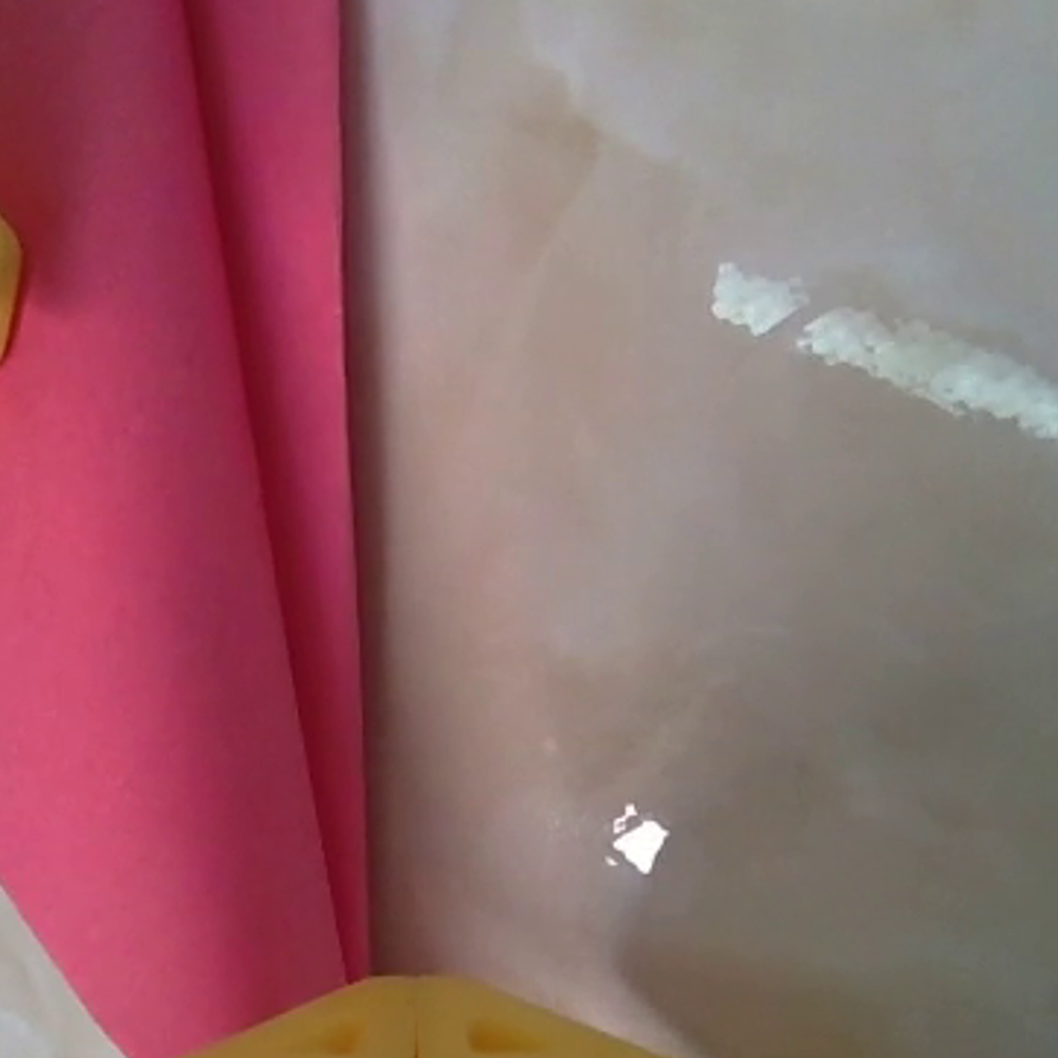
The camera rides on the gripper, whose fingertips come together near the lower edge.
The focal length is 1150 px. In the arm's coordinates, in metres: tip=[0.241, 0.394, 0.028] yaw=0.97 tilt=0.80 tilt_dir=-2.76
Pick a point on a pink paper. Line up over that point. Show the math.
Pink paper: at (100, 556)
Going straight down, the gripper lands at: (553, 969)
Gap right in the image ≈ -0.051 m
Gap up in the image ≈ 0.039 m
Image right, in the arm's axes = (cos(yaw), sin(yaw)) = (cos(0.97), sin(0.97)) = (0.565, 0.825)
Image up, in the arm's axes = (-sin(yaw), cos(yaw)) = (-0.825, 0.565)
Move = gap right × image right + gap up × image up = -0.051 × (0.565, 0.825) + 0.039 × (-0.825, 0.565) = (-0.061, -0.020) m
New position = tip + move = (0.241, 0.394) + (-0.061, -0.020) = (0.180, 0.374) m
Distance to move = √((-0.061)² + (-0.020)²) = 0.064 m
Already lined up (within 0.02 m)? 0.064 ≥ 0.02, so no
